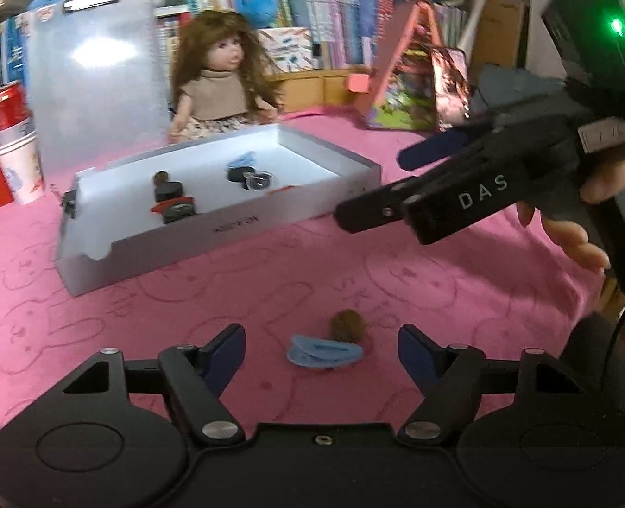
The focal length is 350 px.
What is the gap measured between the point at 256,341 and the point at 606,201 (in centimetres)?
21.4

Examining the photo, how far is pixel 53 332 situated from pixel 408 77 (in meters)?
0.613

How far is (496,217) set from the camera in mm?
317

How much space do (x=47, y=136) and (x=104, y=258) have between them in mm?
344

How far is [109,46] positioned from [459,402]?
59.9 cm

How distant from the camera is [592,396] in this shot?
0.056 m

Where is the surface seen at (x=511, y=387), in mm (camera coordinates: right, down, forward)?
(56, 38, 81)

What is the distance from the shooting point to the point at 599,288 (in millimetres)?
239

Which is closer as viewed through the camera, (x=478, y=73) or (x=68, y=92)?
(x=68, y=92)

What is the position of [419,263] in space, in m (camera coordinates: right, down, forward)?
(0.082, 0.007, 0.257)

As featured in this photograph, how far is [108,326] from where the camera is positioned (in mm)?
200

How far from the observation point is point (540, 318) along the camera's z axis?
0.665 ft

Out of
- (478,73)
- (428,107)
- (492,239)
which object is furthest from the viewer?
(478,73)

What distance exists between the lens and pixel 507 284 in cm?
23.3

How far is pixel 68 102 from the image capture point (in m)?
0.389

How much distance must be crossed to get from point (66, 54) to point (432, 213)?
568 millimetres

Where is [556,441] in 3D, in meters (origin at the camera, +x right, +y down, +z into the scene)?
(0.046, 0.036, 0.046)

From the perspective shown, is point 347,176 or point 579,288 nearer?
point 579,288

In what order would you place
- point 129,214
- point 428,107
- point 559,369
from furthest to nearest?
point 428,107
point 129,214
point 559,369

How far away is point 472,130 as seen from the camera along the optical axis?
0.678 ft

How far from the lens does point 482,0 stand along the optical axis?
637 millimetres

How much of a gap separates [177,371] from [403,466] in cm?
6.0

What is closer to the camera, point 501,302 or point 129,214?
point 501,302
